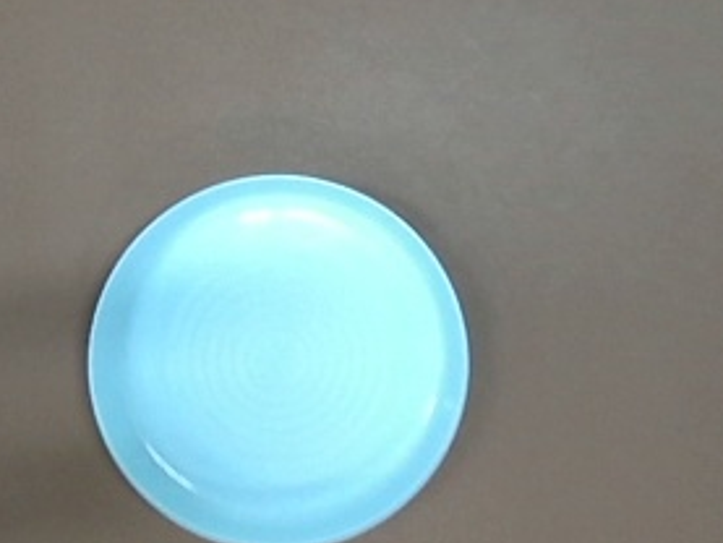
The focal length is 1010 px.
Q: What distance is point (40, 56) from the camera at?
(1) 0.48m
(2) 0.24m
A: 1
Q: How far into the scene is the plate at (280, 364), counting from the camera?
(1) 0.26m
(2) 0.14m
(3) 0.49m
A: 3
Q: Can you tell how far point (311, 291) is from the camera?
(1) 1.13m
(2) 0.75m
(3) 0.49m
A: 3
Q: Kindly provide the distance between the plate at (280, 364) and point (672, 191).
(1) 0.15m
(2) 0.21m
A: 2
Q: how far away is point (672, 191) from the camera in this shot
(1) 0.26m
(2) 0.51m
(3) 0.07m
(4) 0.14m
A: 2
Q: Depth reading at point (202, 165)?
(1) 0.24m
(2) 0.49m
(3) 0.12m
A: 2
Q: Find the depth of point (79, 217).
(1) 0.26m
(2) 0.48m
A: 2
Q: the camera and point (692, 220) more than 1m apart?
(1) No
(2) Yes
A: 1
